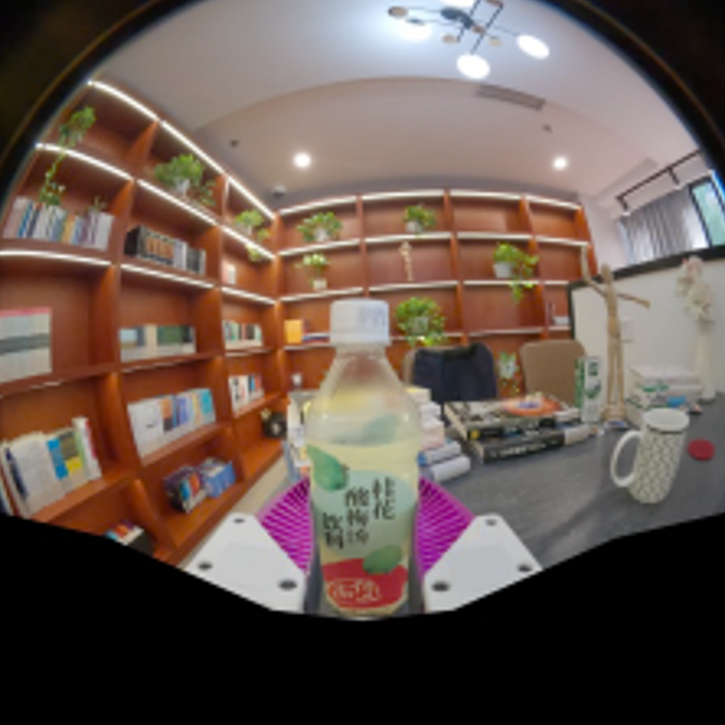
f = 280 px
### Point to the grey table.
(586, 504)

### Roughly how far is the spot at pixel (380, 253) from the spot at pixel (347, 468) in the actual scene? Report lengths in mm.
2605 mm

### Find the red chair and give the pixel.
red chair not found

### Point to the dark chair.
(458, 370)

